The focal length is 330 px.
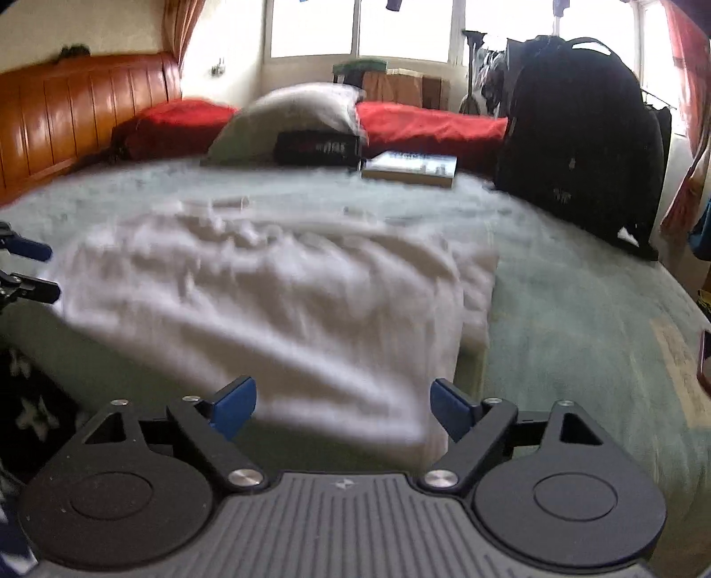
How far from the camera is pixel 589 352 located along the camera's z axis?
0.215m

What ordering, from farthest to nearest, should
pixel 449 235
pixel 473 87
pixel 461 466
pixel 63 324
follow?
pixel 473 87 > pixel 449 235 > pixel 63 324 > pixel 461 466

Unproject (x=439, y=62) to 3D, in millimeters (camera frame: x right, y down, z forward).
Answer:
(711, -1836, 1934)

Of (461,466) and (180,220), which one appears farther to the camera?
(180,220)

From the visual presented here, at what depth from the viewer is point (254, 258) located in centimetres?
26.6

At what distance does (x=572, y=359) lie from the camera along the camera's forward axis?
208mm

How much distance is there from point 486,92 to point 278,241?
6.110 feet

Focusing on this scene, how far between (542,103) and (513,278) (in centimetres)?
53.5

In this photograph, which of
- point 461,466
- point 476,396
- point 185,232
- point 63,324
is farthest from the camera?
point 185,232

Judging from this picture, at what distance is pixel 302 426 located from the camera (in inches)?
6.50

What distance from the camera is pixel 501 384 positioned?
192mm

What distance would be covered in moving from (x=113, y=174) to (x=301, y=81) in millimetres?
2082

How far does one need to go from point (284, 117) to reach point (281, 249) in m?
0.670

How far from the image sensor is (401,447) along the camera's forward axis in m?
0.157

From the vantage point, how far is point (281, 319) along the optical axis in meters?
0.226

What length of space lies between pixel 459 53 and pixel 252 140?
2.174 m

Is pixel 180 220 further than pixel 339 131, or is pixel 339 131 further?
pixel 339 131

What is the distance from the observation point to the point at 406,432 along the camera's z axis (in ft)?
0.530

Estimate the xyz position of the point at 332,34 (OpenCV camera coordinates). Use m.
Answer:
(-0.102, -2.213, 2.024)

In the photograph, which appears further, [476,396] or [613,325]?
[613,325]

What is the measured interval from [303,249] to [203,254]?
0.091 m

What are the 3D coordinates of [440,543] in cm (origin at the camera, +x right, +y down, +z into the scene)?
(1.5, 3.8, 4.1)

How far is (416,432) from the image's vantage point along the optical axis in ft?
0.530
